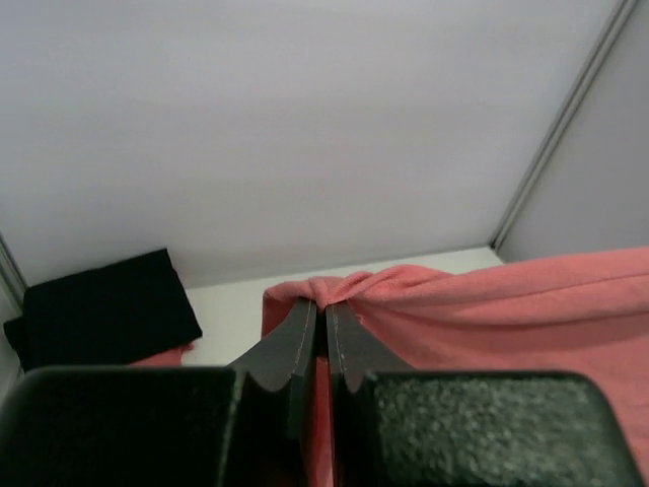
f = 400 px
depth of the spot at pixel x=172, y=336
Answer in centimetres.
About 72.1 cm.
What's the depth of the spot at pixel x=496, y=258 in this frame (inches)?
Around 44.7 in.
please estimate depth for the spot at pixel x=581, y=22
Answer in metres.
0.797 m from the camera.
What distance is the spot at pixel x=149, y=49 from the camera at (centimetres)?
Roughly 58.2 cm.
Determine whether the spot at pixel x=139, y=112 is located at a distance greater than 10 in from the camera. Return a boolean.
True
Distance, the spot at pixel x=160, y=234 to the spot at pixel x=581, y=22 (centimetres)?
It's about 95.5 cm.
